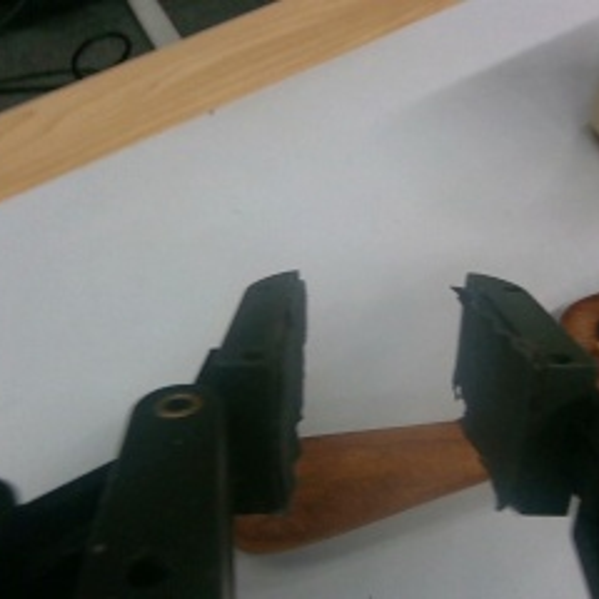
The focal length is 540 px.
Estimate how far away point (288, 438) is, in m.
0.084
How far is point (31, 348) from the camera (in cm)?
20.4
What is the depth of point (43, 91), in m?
1.297
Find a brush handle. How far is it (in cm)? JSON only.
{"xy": [370, 472], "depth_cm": 15.3}
